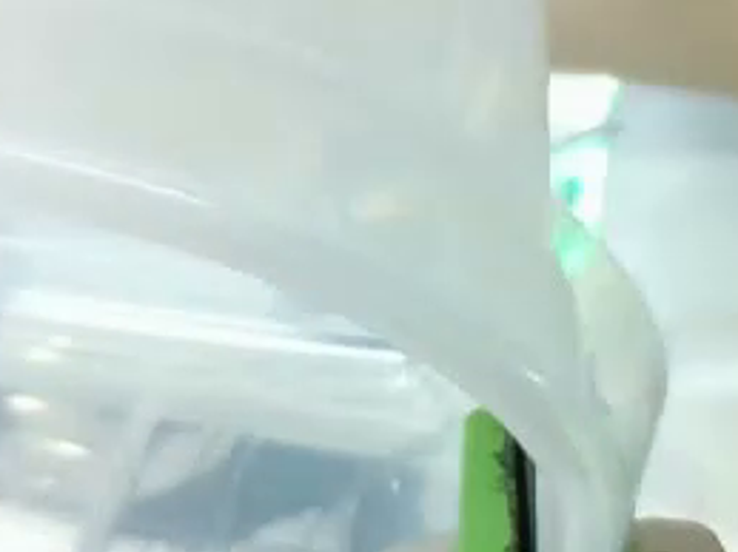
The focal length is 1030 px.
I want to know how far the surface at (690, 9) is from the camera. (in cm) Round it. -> 28
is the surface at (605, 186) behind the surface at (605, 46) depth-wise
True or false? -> True.
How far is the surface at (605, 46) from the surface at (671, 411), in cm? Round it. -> 13
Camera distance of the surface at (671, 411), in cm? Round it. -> 35
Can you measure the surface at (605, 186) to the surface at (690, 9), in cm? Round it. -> 18
